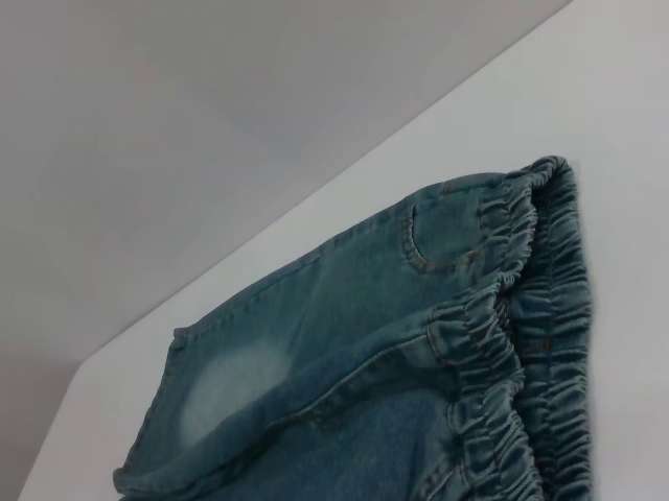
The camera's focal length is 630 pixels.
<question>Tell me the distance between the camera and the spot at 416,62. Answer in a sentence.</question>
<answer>Looking through the camera, the spot at 416,62 is about 52.9 centimeters away.</answer>
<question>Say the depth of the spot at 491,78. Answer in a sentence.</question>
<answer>The spot at 491,78 is at a depth of 50.6 centimeters.</answer>
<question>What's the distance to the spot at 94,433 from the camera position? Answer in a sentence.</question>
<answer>The depth of the spot at 94,433 is 80.6 centimeters.</answer>
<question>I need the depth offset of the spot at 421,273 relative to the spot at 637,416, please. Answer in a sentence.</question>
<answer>Compared with the spot at 637,416, the spot at 421,273 is farther from the lens by 15.5 centimeters.</answer>
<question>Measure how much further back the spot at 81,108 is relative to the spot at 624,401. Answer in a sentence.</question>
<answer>With the spot at 624,401 set to zero depth, the spot at 81,108 sits at 32.0 centimeters.</answer>
